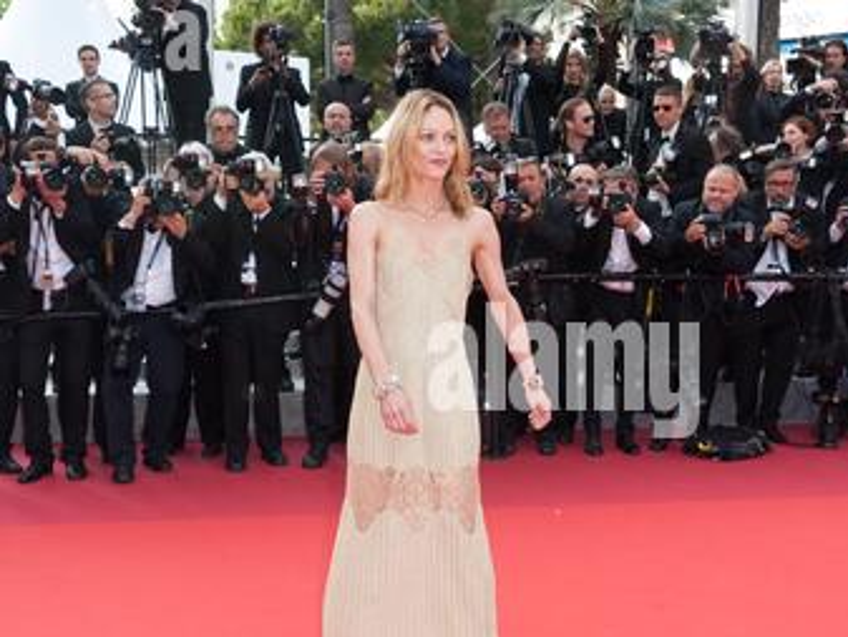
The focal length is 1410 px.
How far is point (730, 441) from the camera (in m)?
6.477
